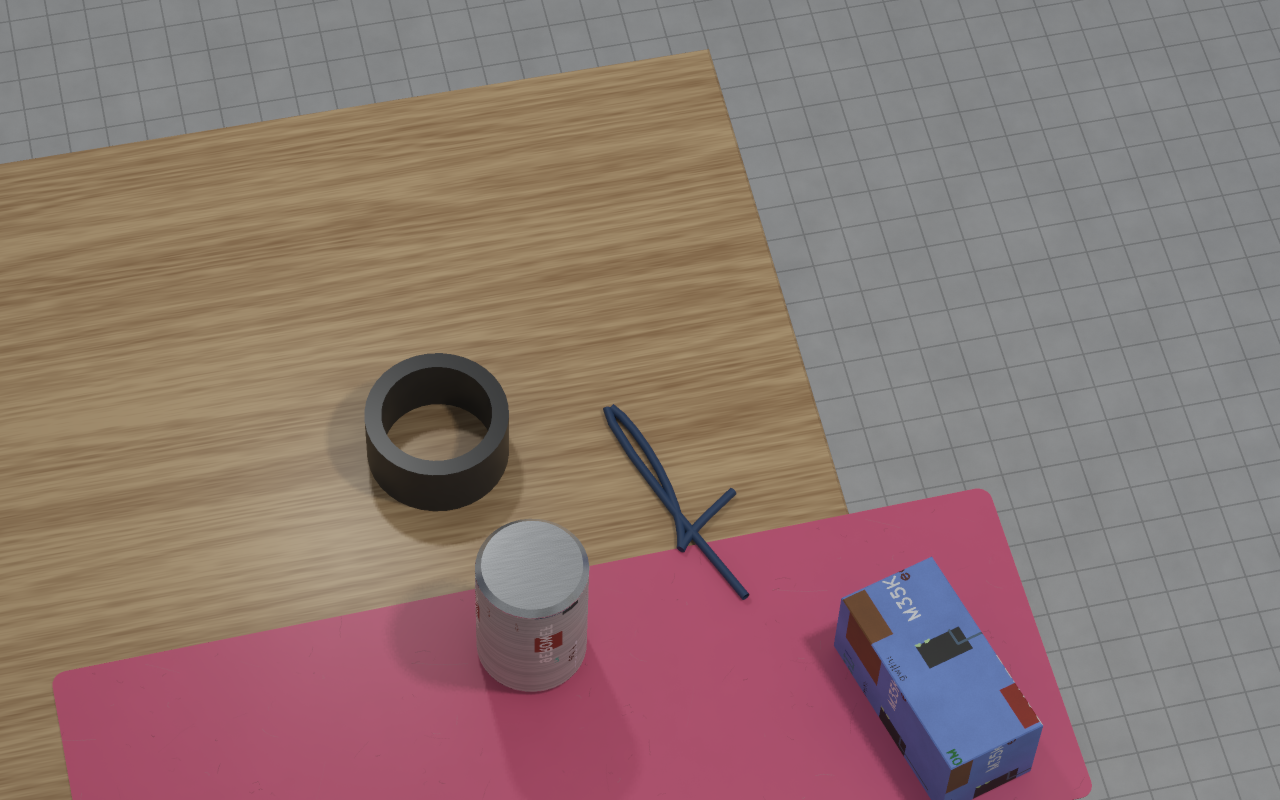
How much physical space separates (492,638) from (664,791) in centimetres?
15.2

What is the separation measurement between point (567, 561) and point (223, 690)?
256 mm

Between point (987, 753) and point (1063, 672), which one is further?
point (1063, 672)

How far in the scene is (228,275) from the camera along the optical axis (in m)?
2.467

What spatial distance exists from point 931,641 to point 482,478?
1.094 ft

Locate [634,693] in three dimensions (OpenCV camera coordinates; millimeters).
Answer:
(-4, 196, 2295)

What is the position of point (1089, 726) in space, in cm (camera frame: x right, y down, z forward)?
(40.7, 29.6, 311.0)

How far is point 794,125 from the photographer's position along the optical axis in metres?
3.466

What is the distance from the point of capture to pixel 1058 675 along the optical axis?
3138 mm

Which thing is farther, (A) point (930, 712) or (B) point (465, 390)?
(B) point (465, 390)

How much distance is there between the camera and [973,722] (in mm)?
2215

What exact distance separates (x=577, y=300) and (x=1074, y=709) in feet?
2.835

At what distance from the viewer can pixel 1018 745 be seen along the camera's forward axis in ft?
7.291

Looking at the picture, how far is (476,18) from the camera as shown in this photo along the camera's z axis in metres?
3.528

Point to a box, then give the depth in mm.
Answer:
[937,684], 2229 mm

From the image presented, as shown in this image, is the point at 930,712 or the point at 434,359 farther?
the point at 434,359

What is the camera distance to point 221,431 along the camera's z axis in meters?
2.396

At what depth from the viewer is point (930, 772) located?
2.237 meters
